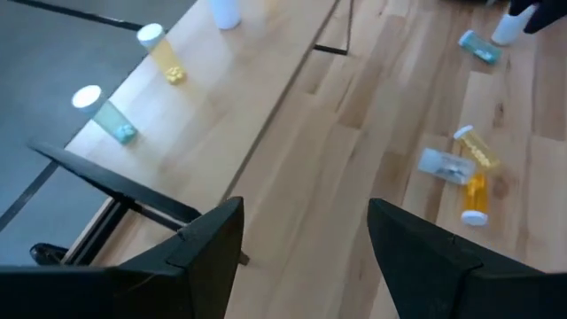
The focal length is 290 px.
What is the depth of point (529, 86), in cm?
44.0
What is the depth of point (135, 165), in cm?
28.4
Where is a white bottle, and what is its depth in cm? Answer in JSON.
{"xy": [512, 25], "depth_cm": 45.9}
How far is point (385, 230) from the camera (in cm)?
9.1
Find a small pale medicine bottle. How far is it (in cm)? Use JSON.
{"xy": [152, 39], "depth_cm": 28.3}
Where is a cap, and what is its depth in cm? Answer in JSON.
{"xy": [473, 218], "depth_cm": 34.1}
